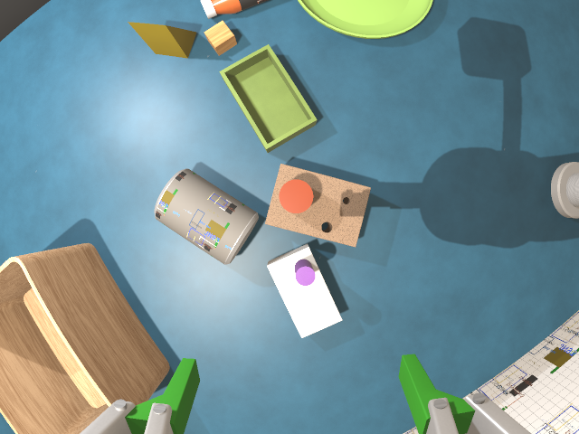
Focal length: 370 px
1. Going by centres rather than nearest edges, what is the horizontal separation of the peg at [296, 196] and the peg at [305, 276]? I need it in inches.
3.3
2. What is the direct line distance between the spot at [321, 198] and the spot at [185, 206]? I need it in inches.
6.2
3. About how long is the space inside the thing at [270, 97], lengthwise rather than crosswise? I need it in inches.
4.3
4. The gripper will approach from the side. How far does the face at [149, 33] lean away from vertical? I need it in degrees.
0
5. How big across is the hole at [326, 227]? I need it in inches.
0.5
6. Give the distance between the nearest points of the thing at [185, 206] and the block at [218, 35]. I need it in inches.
6.5
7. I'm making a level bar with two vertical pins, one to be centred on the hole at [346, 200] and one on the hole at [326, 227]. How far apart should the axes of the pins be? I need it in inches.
1.5
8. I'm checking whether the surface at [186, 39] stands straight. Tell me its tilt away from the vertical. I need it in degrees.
0
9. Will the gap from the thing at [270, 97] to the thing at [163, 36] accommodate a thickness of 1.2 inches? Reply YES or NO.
YES
